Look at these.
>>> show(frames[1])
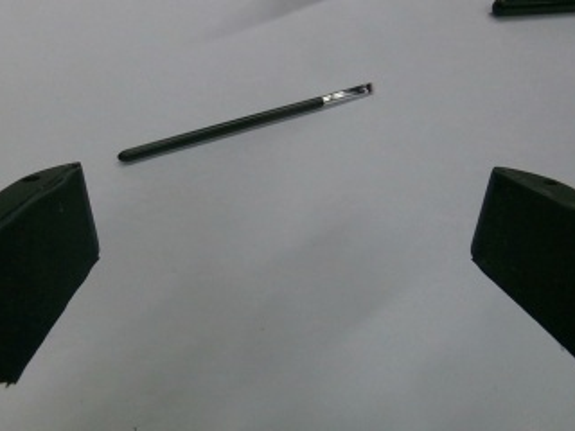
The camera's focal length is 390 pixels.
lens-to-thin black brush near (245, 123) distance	8 inches.
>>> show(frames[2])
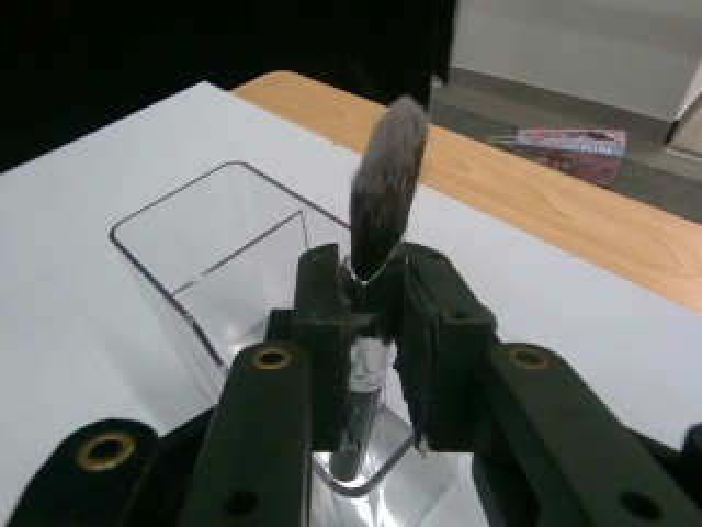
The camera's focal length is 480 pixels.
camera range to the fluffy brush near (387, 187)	3 inches.
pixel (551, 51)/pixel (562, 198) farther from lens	Pixel (551, 51).
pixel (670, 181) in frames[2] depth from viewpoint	53 inches.
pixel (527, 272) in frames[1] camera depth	3 inches.
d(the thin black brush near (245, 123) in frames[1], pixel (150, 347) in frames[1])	5 inches.
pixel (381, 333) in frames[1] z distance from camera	6 inches.
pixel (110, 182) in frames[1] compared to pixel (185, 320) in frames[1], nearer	Pixel (185, 320) in frames[1].
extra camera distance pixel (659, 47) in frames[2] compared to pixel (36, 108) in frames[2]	13 inches.
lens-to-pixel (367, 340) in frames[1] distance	6 inches.
